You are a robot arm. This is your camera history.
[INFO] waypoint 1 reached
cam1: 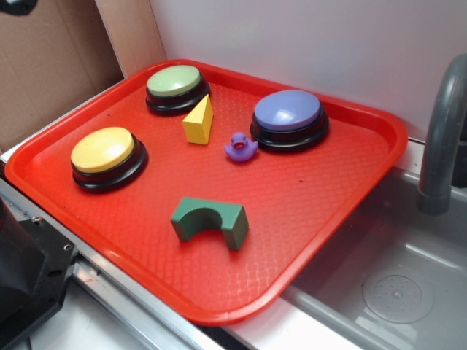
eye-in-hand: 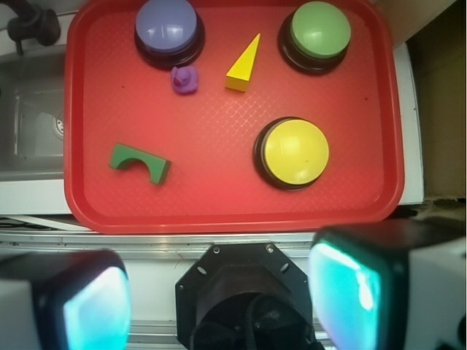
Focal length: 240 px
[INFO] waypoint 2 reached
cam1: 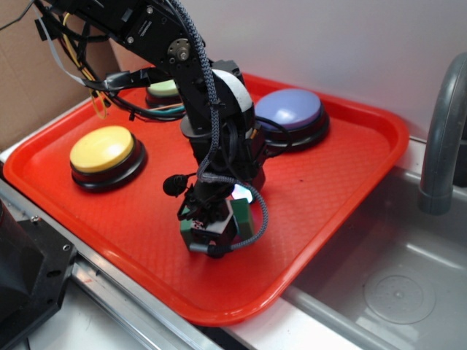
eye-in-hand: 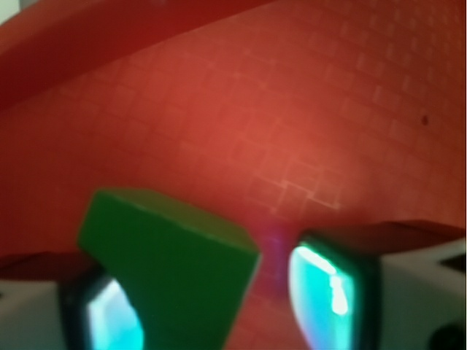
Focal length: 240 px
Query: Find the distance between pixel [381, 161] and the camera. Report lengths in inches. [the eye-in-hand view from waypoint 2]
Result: 2.7 inches
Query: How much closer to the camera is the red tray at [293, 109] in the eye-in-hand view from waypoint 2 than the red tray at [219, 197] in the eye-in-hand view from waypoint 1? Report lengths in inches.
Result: 8.6 inches
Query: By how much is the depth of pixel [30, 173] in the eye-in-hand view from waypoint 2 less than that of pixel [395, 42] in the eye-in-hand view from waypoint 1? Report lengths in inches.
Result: 8.6 inches
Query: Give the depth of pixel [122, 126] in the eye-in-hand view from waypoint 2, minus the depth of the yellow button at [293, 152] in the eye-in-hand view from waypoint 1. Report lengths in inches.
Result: -7.5 inches
